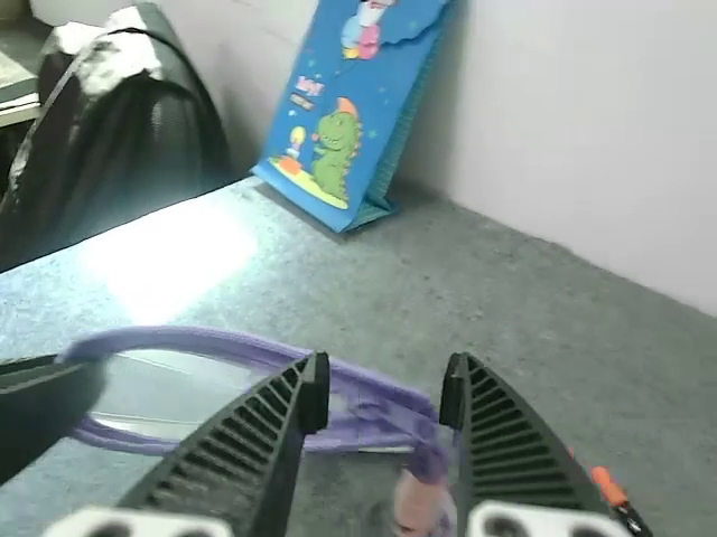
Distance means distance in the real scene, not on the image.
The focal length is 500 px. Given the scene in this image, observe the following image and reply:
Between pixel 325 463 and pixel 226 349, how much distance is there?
202 millimetres

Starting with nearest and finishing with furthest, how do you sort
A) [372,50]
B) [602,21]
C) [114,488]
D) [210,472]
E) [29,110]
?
[210,472], [114,488], [602,21], [372,50], [29,110]

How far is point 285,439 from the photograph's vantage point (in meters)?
0.096

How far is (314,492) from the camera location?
319 millimetres

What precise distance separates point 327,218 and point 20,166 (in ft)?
2.003

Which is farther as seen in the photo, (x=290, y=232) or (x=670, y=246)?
(x=290, y=232)

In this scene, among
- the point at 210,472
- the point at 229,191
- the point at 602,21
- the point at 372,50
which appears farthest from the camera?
the point at 229,191

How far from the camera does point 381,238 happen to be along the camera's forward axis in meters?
0.533

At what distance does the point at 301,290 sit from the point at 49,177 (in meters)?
0.559

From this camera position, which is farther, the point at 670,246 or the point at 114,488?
the point at 670,246

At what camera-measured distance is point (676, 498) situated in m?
0.304

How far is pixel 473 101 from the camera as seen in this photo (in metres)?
0.514

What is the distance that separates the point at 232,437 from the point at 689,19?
413mm

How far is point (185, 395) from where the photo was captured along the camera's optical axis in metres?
0.371

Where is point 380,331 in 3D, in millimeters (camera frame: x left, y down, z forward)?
(-9, 53, 426)

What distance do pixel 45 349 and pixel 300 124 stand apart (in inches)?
13.60

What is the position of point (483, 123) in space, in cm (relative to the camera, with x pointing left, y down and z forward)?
(-11.5, -14.8, 51.6)

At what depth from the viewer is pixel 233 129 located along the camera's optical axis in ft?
3.061

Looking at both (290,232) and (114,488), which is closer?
(114,488)

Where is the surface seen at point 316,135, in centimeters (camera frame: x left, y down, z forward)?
(6.1, -15.1, 57.1)

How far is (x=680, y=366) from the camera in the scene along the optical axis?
38.3 cm

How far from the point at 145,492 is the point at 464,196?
0.530 meters

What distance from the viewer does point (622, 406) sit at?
1.173 ft
